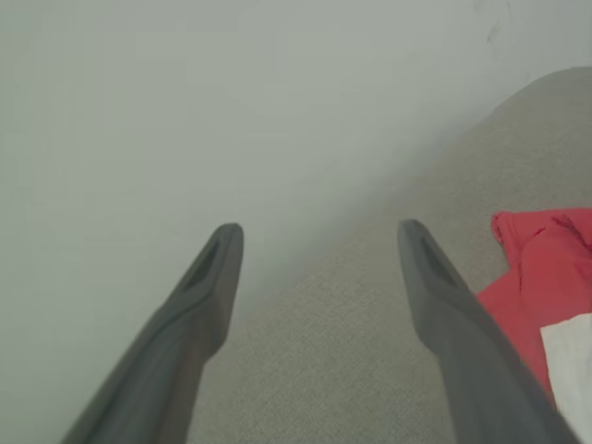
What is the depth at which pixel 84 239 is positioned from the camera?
467mm

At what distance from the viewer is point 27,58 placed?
380 millimetres

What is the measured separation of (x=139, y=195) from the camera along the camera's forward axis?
1.571 ft

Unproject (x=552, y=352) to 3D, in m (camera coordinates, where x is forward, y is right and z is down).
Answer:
(0.233, 0.161, 0.083)

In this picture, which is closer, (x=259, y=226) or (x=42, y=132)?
(x=42, y=132)

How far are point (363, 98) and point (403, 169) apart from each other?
0.537 ft

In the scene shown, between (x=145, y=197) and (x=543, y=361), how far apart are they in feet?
1.417

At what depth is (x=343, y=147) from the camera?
60.1 centimetres

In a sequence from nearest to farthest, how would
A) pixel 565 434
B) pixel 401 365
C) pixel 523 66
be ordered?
pixel 565 434 < pixel 401 365 < pixel 523 66

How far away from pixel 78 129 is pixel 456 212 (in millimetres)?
409

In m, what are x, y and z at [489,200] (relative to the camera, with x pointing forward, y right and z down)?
(0.408, 0.211, -0.023)

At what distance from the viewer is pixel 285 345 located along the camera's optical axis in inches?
14.81

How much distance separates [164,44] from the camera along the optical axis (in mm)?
430

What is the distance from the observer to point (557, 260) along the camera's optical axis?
273 millimetres

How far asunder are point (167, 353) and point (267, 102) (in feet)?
1.567

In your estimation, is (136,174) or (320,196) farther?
(320,196)

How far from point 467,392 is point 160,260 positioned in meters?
0.500

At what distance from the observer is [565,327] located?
0.237 metres

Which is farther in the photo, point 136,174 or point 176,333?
point 136,174

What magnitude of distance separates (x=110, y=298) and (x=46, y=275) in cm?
7.6

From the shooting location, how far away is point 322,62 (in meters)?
0.530

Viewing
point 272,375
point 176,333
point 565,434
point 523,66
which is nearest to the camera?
point 565,434

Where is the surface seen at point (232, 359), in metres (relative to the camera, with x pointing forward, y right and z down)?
(0.392, -0.060, 0.132)
